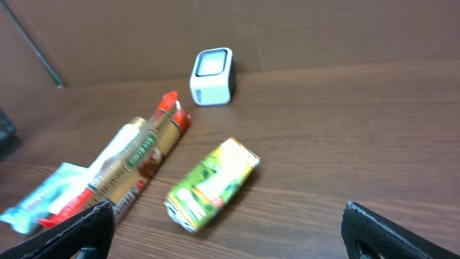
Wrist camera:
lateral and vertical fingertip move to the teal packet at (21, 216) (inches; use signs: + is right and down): -12.3, 7.7
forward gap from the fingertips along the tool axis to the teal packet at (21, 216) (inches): 7.4
